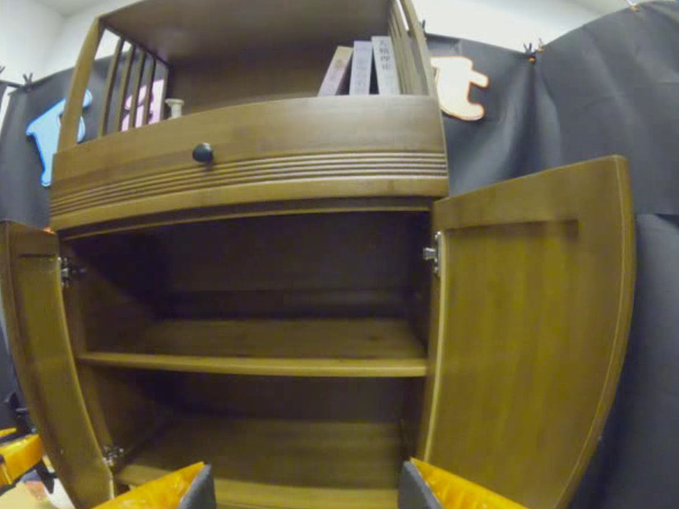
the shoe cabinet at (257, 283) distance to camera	81.0 cm
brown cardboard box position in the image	not visible
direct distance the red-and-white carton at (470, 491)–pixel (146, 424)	red-and-white carton not found
